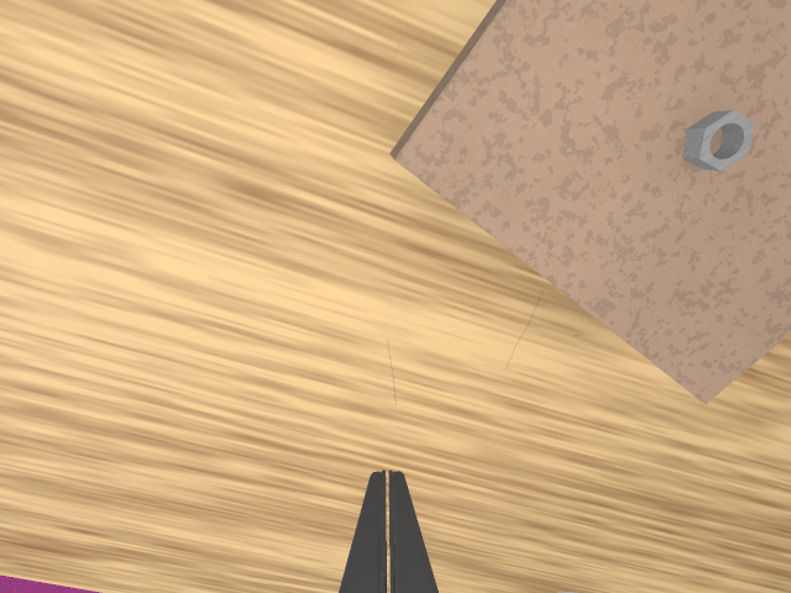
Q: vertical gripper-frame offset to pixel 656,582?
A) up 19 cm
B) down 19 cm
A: B
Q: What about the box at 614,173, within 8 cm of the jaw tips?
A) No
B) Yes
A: A
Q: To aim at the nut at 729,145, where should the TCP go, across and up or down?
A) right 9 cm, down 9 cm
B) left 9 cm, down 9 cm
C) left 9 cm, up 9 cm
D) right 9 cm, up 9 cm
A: D
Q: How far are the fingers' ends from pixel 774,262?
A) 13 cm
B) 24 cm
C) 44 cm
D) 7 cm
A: A
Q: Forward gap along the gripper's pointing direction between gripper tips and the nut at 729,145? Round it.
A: 3 cm.
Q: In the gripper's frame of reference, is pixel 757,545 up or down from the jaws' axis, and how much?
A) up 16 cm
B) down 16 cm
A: B
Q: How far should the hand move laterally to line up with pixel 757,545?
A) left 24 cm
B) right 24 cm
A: B
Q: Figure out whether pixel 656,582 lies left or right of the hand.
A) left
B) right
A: B
